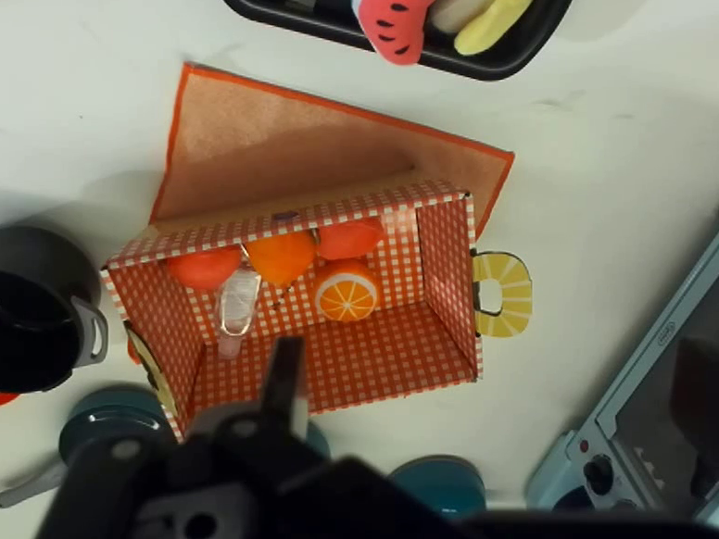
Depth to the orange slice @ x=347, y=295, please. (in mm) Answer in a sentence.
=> The orange slice @ x=347, y=295 lies at roughly 565 mm from the camera.
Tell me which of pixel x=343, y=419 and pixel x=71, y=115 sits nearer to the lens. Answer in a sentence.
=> For pixel x=343, y=419 versus pixel x=71, y=115, closer to the camera is pixel x=71, y=115.
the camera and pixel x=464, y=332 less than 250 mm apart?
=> no
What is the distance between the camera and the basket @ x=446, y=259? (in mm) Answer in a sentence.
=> The basket @ x=446, y=259 is at a depth of 543 mm.
